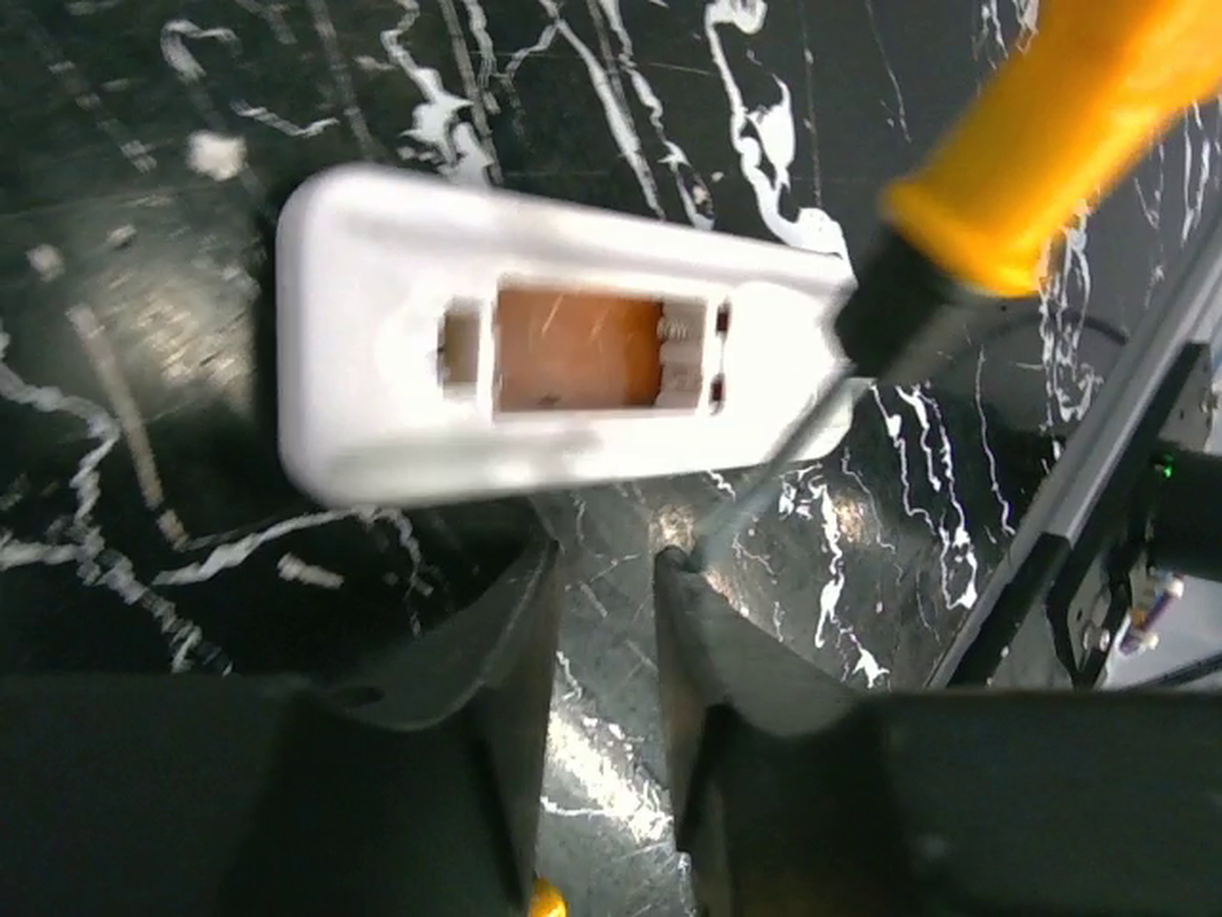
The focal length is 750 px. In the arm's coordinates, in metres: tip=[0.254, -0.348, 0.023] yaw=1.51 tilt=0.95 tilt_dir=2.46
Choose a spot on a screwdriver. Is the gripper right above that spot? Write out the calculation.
Screwdriver: at (1100, 81)
Going straight down, the gripper lands at: (572, 551)
Gap right in the picture: about -0.012 m (measured parallel to the ground, though from here the point appears right of the landing spot)
Gap up in the picture: about 0.065 m
Picture right, in the arm's axes = (cos(yaw), sin(yaw)) = (cos(1.51), sin(1.51)) = (0.061, 0.998)
Picture up, in the arm's axes = (-sin(yaw), cos(yaw)) = (-0.998, 0.061)
Move = gap right * picture right + gap up * picture up = -0.012 * (0.061, 0.998) + 0.065 * (-0.998, 0.061) = (-0.066, -0.008) m
Target = tip + move = (0.254, -0.348) + (-0.066, -0.008) = (0.188, -0.356) m
Length of the move = sqrt((-0.066)^2 + (-0.008)^2) = 0.066 m
Lined up (within 0.02 m)? 0.066 >= 0.02, so no
